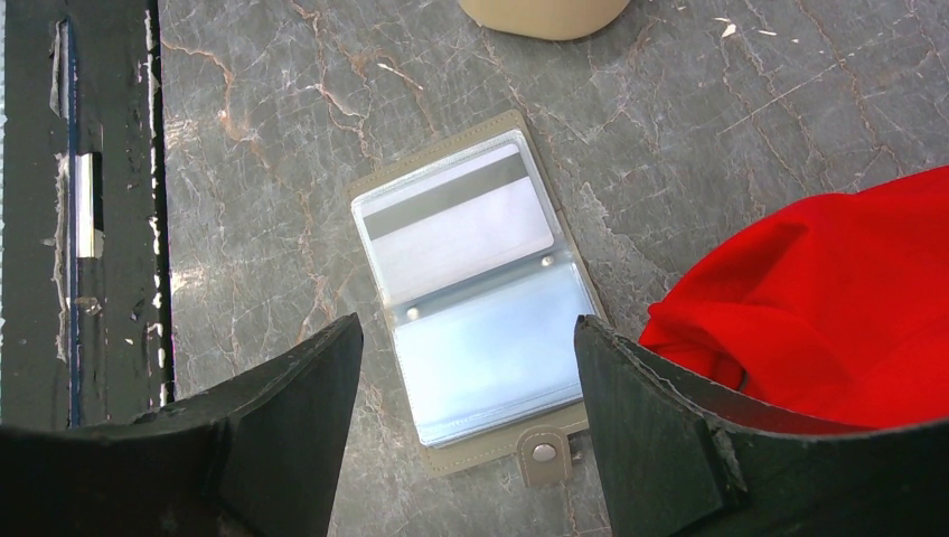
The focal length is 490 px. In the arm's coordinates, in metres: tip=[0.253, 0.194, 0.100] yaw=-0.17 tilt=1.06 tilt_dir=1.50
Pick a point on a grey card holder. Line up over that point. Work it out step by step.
Grey card holder: pixel (482, 280)
Where the gripper would land: (499, 333)
Error right in the image: about -0.009 m
Error up in the image: about 0.026 m
Image right, in the arm's axes = (cos(yaw), sin(yaw)) = (cos(-0.17), sin(-0.17)) = (0.986, -0.169)
Image up, in the arm's axes = (-sin(yaw), cos(yaw)) = (0.169, 0.986)
Move = error right * image right + error up * image up = -0.009 * (0.986, -0.169) + 0.026 * (0.169, 0.986) = (-0.004, 0.027) m
New position = tip + move = (0.253, 0.194) + (-0.004, 0.027) = (0.249, 0.221) m
Distance to move = sqrt((-0.004)^2 + 0.027^2) = 0.027 m
Lined up before moving (within 0.02 m)? 0.027 >= 0.02, so no
